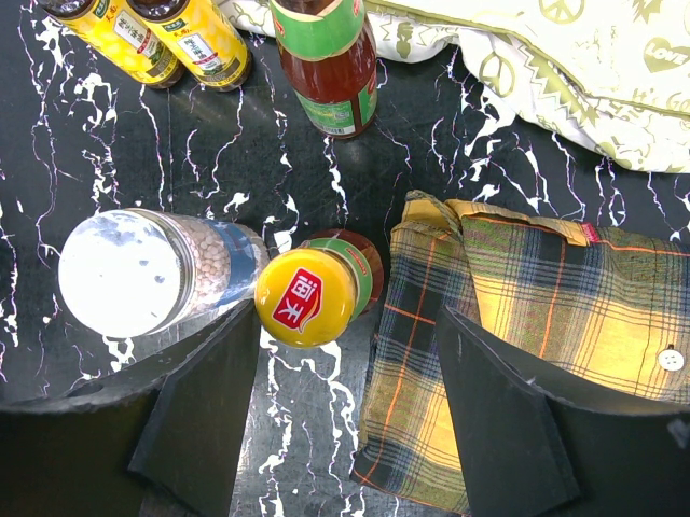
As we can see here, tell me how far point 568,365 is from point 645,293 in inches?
2.57

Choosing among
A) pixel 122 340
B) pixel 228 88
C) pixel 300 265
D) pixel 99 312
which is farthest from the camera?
pixel 122 340

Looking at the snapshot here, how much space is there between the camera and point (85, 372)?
1.133ft

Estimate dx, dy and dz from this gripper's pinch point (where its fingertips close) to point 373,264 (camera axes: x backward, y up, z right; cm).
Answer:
(-7.8, 1.9, 1.5)

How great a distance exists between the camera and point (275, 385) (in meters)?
0.333

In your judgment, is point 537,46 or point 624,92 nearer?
point 537,46

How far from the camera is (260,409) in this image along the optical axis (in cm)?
33.5

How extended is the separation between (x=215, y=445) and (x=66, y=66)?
36.5cm

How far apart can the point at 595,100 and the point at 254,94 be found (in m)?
0.250

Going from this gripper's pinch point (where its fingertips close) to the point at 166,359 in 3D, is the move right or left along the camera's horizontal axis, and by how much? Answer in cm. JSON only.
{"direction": "left", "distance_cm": 3.9}

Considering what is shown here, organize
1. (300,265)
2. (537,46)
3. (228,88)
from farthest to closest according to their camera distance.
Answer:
(228,88) > (537,46) > (300,265)

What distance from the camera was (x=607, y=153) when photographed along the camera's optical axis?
11.14 inches

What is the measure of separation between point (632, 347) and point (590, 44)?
0.194 meters

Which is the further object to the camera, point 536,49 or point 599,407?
point 536,49

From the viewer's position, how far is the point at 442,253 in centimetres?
29.6

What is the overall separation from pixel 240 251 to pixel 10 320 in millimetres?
237

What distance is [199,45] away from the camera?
25.5cm

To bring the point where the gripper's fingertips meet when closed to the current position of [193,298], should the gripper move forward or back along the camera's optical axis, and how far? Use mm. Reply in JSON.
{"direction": "forward", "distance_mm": 49}

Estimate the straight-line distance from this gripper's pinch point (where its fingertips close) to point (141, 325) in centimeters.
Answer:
9.5

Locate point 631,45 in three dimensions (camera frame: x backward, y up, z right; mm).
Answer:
(-290, 151, 196)

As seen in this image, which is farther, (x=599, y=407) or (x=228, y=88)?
(x=228, y=88)

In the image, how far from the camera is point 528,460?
0.243 ft

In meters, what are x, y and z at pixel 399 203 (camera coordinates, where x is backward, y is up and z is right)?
(-0.319, 0.045, 0.038)

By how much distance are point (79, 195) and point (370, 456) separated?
305mm

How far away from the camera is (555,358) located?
274 mm

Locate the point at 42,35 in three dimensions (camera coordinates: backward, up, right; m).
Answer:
(-0.335, 0.183, -0.246)

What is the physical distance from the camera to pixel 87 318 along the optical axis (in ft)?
0.603
